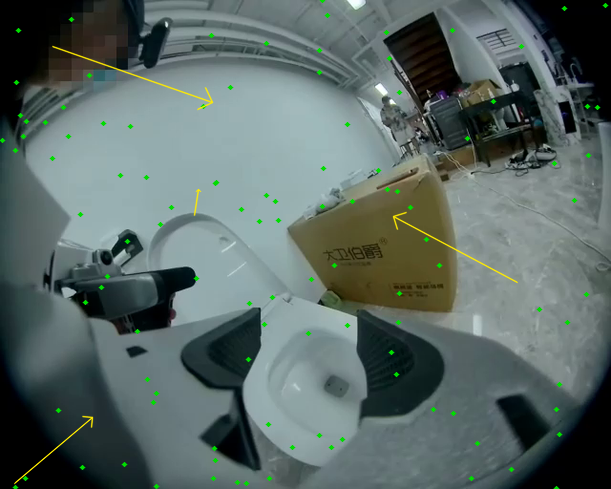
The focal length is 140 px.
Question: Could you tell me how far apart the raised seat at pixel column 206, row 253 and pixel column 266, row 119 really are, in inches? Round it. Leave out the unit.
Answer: 46

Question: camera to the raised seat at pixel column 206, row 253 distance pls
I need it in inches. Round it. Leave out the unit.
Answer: 19

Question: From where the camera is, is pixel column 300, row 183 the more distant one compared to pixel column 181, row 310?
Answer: yes

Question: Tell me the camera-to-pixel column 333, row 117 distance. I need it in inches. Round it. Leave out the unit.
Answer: 65

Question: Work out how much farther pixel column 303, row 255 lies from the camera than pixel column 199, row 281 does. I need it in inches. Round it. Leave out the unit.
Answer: 22

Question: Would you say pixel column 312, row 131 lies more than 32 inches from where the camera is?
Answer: yes

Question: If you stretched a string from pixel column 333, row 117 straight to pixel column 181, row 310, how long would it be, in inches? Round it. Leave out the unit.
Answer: 97

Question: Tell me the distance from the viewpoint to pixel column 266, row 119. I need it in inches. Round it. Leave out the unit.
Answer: 39

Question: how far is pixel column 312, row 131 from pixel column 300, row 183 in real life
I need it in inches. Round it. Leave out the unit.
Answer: 29

